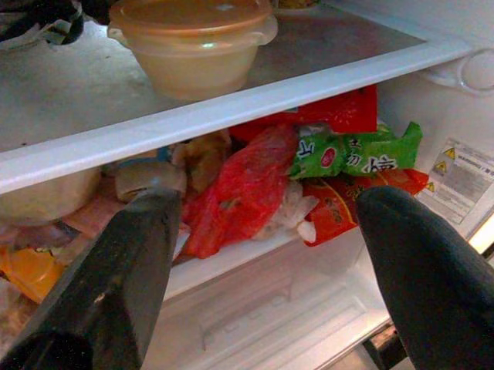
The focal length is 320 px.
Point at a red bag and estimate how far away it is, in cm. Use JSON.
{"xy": [242, 200], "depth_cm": 33.5}
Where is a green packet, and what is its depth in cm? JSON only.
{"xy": [325, 154], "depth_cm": 35.0}
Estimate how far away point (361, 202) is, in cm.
9.7
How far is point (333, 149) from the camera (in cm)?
35.1
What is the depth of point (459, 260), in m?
0.062
